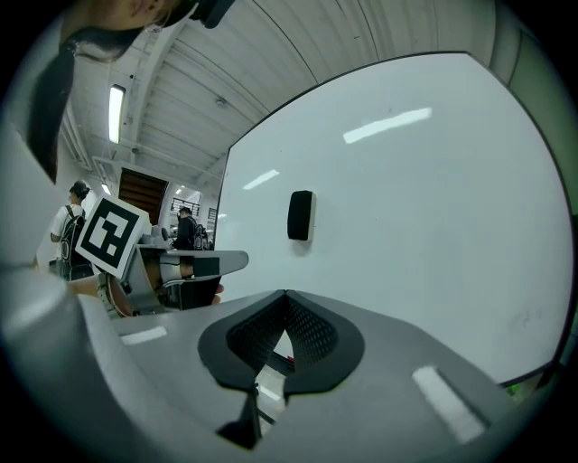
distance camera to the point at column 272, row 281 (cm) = 34.1
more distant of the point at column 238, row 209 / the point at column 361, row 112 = point at column 238, row 209
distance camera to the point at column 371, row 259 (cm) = 21.9
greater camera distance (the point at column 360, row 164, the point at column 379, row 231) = point at column 360, row 164
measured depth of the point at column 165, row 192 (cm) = 278.6
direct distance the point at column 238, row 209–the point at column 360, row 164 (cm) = 40.2
